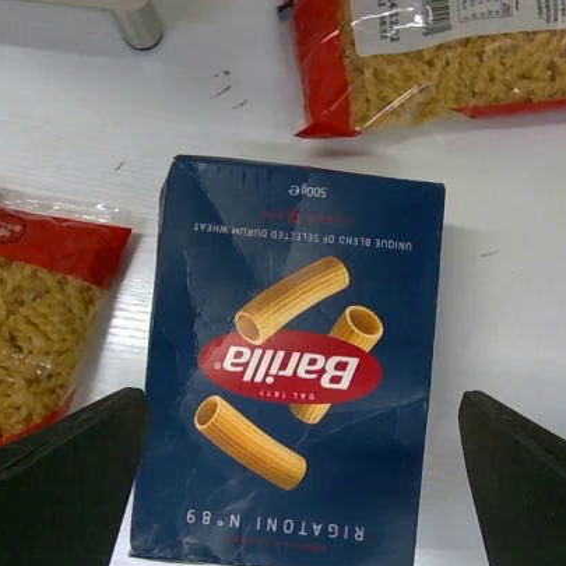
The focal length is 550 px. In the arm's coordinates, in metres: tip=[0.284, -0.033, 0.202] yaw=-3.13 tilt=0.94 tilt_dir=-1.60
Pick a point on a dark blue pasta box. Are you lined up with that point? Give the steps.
Dark blue pasta box: pixel (289, 375)
Where the gripper would land, going straight down: (299, 386)
Error right in the image ≈ -0.005 m
Error up in the image ≈ 0.005 m
Image right, in the arm's axes = (cos(yaw), sin(yaw)) = (cos(-3.13), sin(-3.13)) = (-1.000, -0.012)
Image up, in the arm's axes = (-sin(yaw), cos(yaw)) = (0.012, -1.000)
Move = error right × image right + error up × image up = -0.005 × (-1.000, -0.012) + 0.005 × (0.012, -1.000) = (0.005, -0.005) m
Target = tip + move = (0.284, -0.033) + (0.005, -0.005) = (0.289, -0.038) m
Length of the move = √(0.005² + (-0.005)²) = 0.007 m
Lined up (within 0.02 m)? 0.007 < 0.02, so yes
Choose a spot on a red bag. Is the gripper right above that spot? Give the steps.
Red bag: pixel (501, 55)
Where the gripper would land, going straight down: (299, 386)
Error right in the image ≈ 0.112 m
Error up in the image ≈ 0.186 m
Image right, in the arm's axes = (cos(yaw), sin(yaw)) = (cos(-3.13), sin(-3.13)) = (-1.000, -0.012)
Image up, in the arm's axes = (-sin(yaw), cos(yaw)) = (0.012, -1.000)
Move = error right × image right + error up × image up = 0.112 × (-1.000, -0.012) + 0.186 × (0.012, -1.000) = (-0.110, -0.187) m
Target = tip + move = (0.284, -0.033) + (-0.110, -0.187) = (0.174, -0.220) m
Length of the move = √((-0.110)² + (-0.187)²) = 0.217 m
Lined up (within 0.02 m)? 0.217 ≥ 0.02, so no
